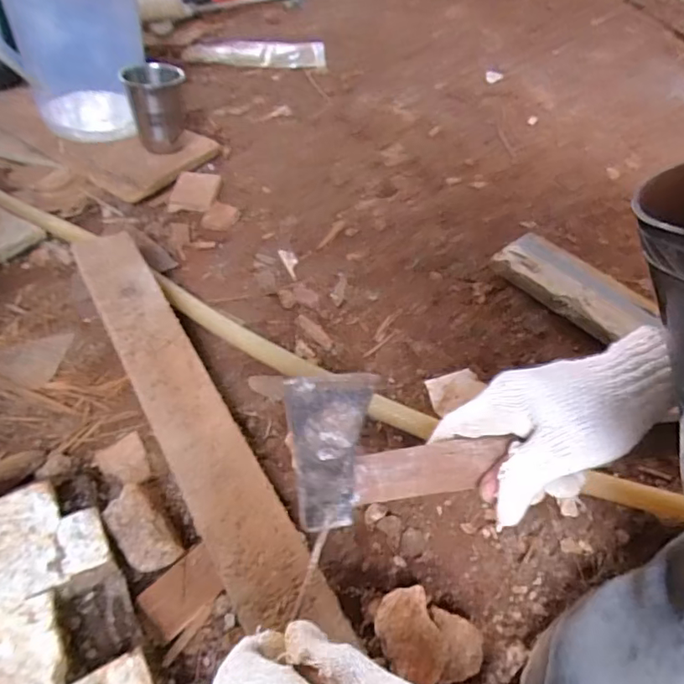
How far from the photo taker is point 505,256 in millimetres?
596

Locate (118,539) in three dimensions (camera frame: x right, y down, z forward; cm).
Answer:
(-15.1, 13.4, 35.9)

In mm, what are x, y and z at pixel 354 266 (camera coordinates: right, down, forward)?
(14, -86, 605)

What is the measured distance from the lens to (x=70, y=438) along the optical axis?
1.437 feet

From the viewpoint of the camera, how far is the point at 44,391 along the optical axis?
471 mm

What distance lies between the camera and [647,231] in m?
0.234

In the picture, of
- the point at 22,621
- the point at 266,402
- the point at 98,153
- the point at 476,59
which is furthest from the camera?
the point at 476,59

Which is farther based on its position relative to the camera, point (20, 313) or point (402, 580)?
point (20, 313)

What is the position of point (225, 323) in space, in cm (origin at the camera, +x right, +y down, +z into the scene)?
(-11.2, -1.7, 51.2)

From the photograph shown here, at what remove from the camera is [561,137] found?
821 millimetres

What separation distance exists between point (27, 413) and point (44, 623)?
20.6 centimetres

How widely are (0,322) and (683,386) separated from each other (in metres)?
0.565

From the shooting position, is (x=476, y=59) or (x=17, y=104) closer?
(x=17, y=104)

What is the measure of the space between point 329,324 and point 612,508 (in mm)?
303

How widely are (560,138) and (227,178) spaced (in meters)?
0.511

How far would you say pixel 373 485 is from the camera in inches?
13.39

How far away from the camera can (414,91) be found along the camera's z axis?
0.863 metres

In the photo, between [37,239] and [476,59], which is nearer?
[37,239]

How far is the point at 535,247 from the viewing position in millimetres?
630

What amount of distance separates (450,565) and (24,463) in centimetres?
33.5

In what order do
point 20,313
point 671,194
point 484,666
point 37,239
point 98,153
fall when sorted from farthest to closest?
point 98,153 > point 37,239 > point 20,313 > point 484,666 > point 671,194

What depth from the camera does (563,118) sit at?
34.24 inches

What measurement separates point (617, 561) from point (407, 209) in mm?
447
